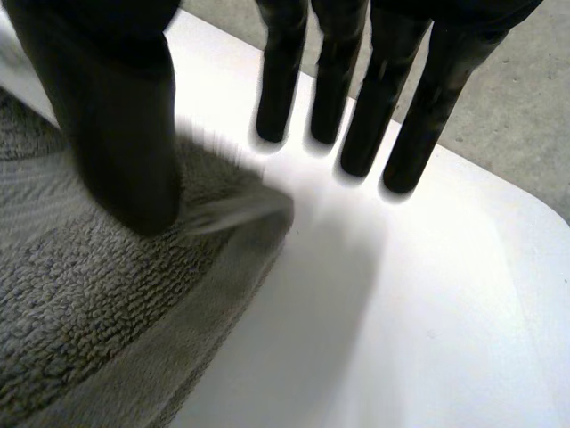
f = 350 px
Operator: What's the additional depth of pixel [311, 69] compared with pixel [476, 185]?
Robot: 83 mm.
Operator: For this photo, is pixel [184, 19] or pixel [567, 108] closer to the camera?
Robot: Pixel [567, 108].
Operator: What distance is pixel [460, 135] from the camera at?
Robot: 479 mm.
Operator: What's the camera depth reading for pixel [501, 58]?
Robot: 424 mm.
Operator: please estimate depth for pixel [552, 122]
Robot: 436 mm.
